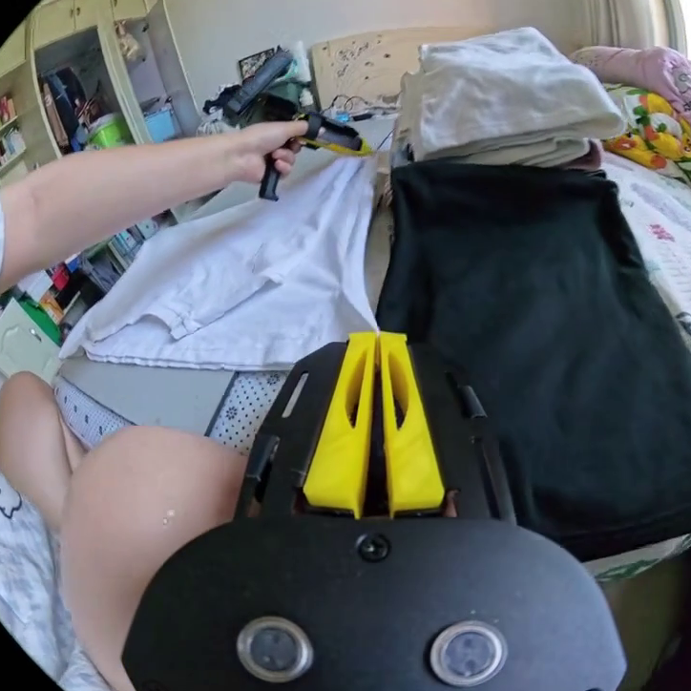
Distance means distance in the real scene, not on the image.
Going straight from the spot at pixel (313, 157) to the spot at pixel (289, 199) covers 51.2 cm.
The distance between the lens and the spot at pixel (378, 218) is 49.0 cm.
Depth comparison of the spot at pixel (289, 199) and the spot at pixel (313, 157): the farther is the spot at pixel (313, 157).
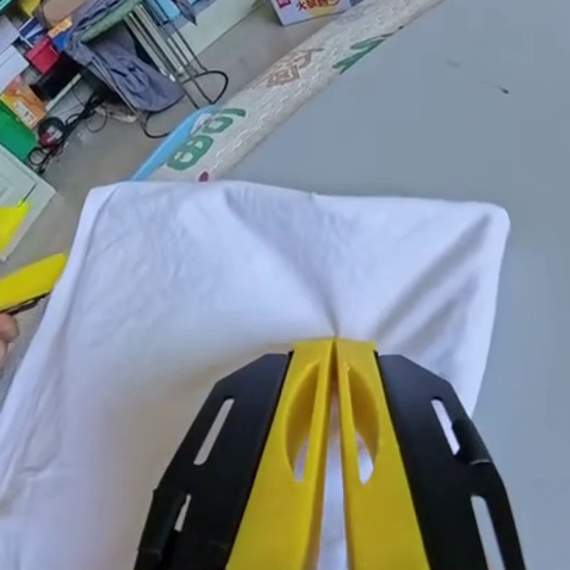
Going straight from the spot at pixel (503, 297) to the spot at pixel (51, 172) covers 324.9 cm.
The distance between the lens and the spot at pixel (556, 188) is 27.4 cm.
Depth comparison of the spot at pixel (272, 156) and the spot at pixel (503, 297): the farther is the spot at pixel (272, 156).
